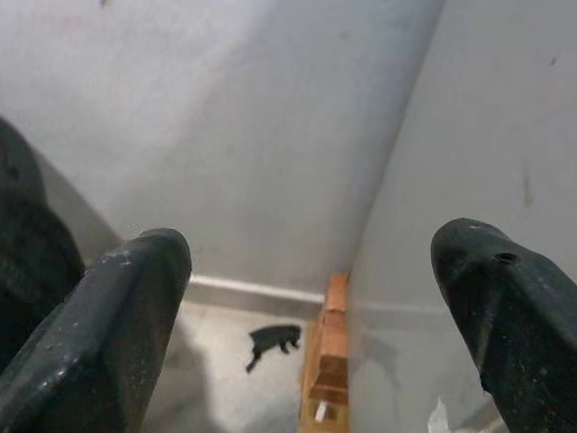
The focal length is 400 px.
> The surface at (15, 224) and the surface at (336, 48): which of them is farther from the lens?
the surface at (336, 48)
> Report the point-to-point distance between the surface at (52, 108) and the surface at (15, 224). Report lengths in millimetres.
294 mm
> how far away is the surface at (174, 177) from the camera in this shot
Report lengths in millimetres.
720 mm
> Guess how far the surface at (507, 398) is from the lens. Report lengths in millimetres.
73 mm
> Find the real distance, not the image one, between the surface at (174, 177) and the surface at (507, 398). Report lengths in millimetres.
699 mm
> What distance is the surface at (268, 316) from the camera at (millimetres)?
934 mm
